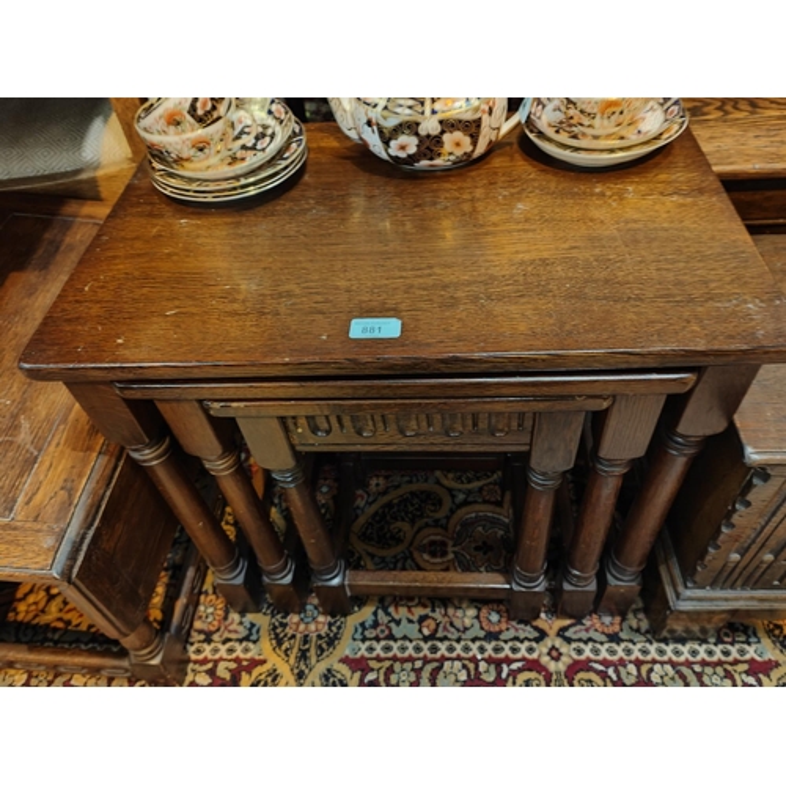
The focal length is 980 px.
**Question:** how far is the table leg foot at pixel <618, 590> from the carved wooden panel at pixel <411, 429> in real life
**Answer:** About 14.8 inches

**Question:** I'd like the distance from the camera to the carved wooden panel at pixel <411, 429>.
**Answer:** About 35.9 inches

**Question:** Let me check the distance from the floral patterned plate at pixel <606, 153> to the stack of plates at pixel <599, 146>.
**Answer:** About 0.3 inches

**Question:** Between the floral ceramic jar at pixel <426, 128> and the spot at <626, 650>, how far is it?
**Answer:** About 25.7 inches

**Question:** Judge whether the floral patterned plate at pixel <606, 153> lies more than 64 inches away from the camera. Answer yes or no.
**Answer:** No

